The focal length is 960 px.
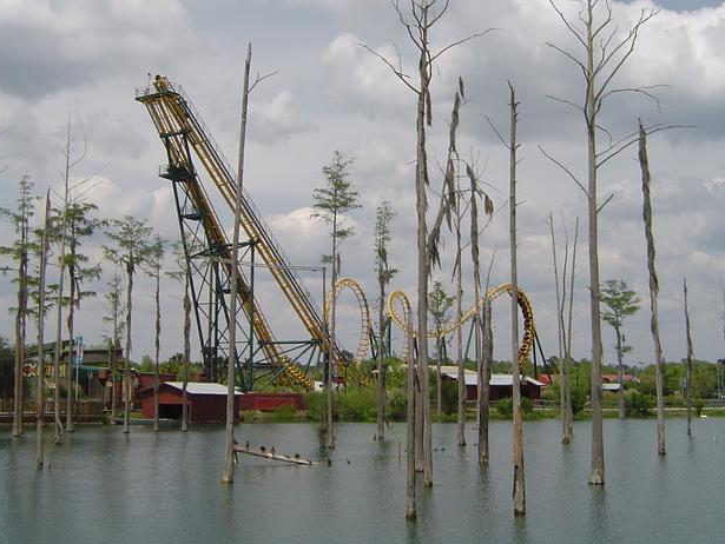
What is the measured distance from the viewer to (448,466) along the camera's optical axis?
29.5 m

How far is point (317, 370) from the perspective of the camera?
72.1 meters

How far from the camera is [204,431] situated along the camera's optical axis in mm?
48587

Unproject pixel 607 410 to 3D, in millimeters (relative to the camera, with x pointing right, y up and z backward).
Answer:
(17569, -9948, -69010)

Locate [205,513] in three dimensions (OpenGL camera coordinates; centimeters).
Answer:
(-329, -509, -1988)

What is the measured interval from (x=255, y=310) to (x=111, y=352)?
895 centimetres

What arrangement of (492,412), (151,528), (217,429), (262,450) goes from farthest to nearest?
1. (492,412)
2. (217,429)
3. (262,450)
4. (151,528)

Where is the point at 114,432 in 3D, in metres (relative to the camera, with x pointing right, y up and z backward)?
(-12.27, -7.98, -46.82)

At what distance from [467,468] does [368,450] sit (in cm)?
731

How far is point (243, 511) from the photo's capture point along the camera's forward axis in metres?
20.1

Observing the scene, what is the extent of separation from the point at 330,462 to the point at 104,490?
26.4ft

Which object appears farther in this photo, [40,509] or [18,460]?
[18,460]

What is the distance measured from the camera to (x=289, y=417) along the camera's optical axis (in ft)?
190

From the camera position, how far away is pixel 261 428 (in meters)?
51.6

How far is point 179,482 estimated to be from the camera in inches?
1005

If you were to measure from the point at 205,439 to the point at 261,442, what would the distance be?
306cm

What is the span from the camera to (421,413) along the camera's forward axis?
24935 mm

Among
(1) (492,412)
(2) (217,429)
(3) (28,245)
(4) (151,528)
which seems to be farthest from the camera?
(1) (492,412)

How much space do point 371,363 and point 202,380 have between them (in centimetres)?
1333

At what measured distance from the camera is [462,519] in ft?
62.3

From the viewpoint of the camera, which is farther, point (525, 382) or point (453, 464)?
point (525, 382)

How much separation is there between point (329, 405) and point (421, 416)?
9.28 meters

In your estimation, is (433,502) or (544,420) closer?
(433,502)
